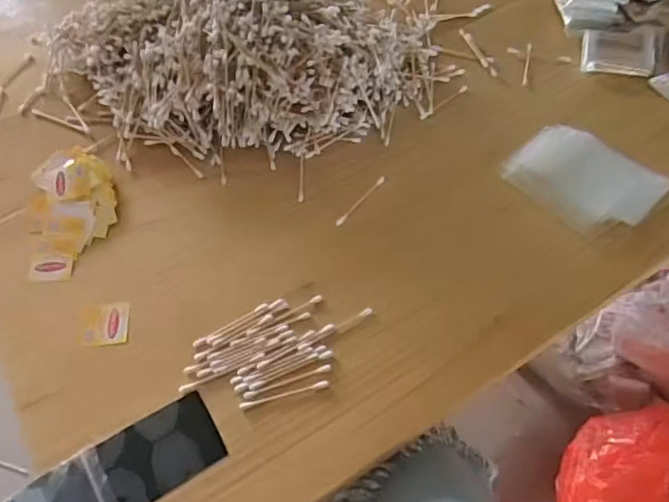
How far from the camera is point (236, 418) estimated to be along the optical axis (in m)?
0.454

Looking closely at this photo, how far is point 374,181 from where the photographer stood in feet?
1.889

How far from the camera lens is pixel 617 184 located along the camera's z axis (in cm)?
54.9

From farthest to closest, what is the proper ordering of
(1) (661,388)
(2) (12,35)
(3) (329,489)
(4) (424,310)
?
(1) (661,388)
(2) (12,35)
(4) (424,310)
(3) (329,489)

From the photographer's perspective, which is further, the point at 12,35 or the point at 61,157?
the point at 12,35

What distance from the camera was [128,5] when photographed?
629 millimetres

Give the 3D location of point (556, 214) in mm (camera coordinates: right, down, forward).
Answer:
(213, -35, 550)

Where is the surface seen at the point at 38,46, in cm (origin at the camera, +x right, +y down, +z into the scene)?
(-36.9, -25.6, 71.7)

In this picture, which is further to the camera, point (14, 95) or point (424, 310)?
point (14, 95)

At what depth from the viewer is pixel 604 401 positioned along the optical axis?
1042 mm

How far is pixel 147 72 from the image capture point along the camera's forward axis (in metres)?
0.609

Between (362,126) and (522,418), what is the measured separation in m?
0.688

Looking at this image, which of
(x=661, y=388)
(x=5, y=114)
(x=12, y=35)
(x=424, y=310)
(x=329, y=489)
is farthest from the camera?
(x=661, y=388)

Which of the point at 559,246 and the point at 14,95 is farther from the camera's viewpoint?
the point at 14,95

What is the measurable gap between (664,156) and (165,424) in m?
0.554

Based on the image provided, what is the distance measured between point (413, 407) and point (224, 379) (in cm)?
15.4

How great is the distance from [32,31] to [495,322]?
2.181 feet

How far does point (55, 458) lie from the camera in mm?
445

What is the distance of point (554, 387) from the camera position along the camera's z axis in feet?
3.372

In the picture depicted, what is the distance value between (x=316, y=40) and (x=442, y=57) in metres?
0.177

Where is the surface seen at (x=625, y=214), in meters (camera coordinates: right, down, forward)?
(0.274, -0.034, 0.540)

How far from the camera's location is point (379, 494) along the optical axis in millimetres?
450

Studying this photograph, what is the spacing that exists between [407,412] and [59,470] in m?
0.268
